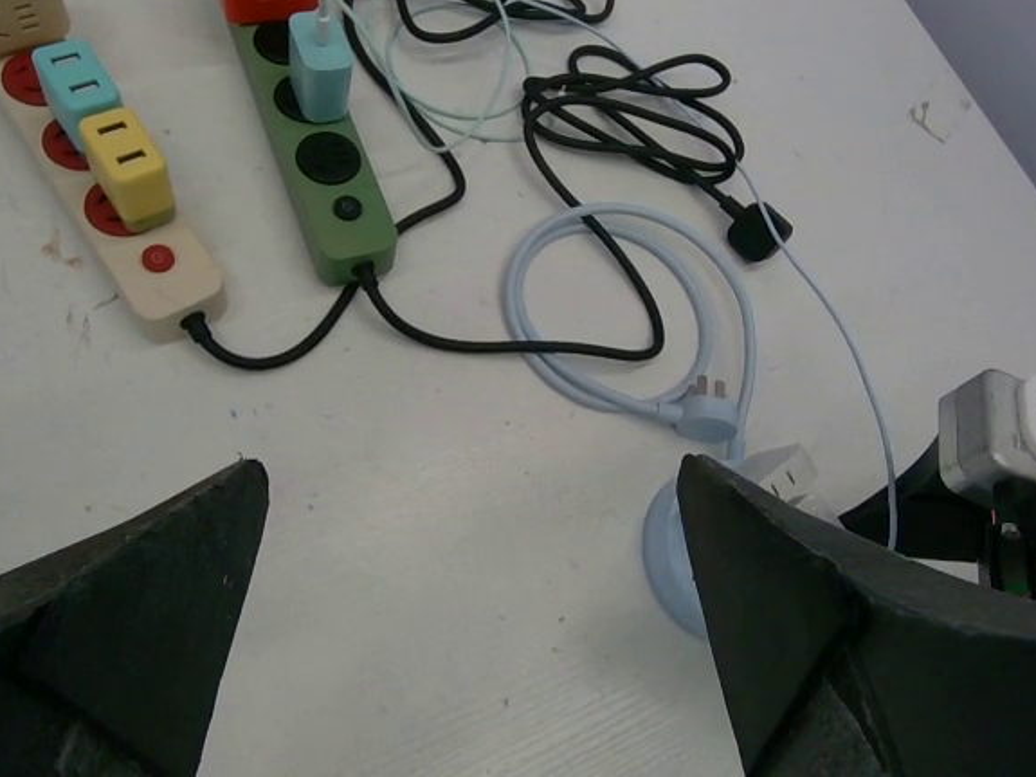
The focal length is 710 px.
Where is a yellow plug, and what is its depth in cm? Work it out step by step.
Position in the image: (127, 163)
Opposite edges: (103, 115), (158, 224)
Size in pixels = sqrt((158 - 103)**2 + (224 - 115)**2) = 122 px
True size ~ 5.5 cm
Depth = focal length * true size / size in pixels = 710 * 5.5 / 122 = 32.0 cm
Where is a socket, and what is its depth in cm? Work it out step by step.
Position in the image: (330, 182)
Opposite edges: (278, 161), (356, 132)
Size in pixels = sqrt((356 - 278)**2 + (161 - 132)**2) = 83 px
True size ~ 4.8 cm
Depth = focal length * true size / size in pixels = 710 * 4.8 / 83 = 41.1 cm
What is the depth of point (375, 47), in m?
0.48
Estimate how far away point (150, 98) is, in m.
0.42
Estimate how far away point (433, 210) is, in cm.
44.1
